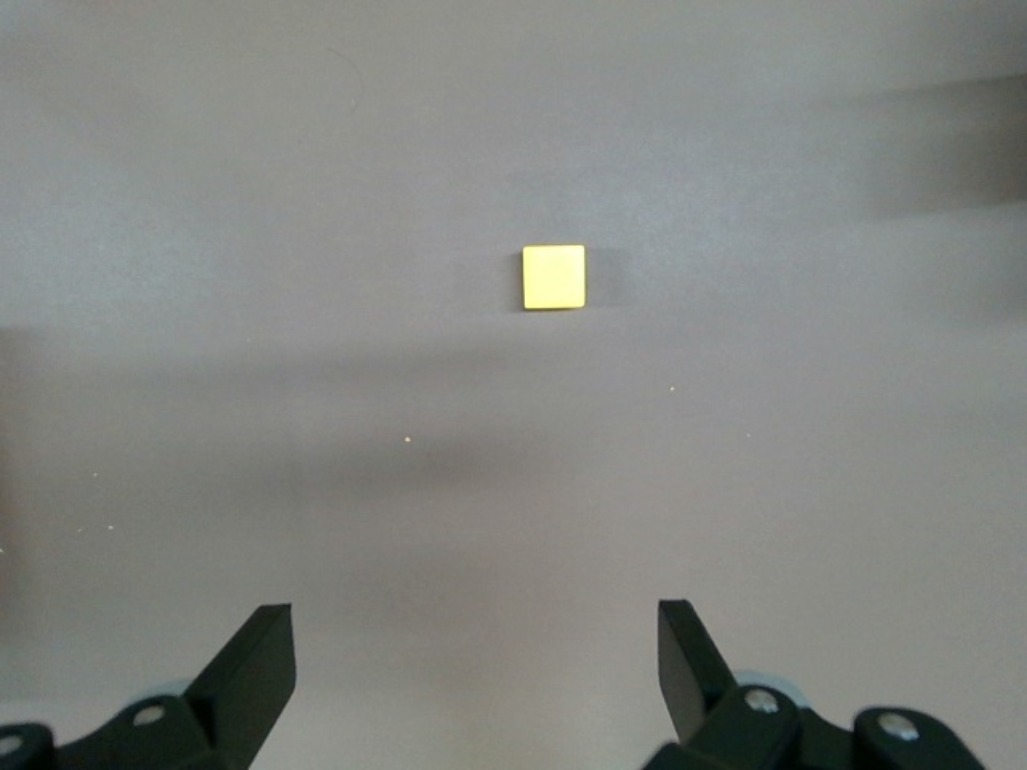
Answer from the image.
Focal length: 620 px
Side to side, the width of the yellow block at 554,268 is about 4.9 cm.
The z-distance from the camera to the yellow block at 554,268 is 49.9 cm.
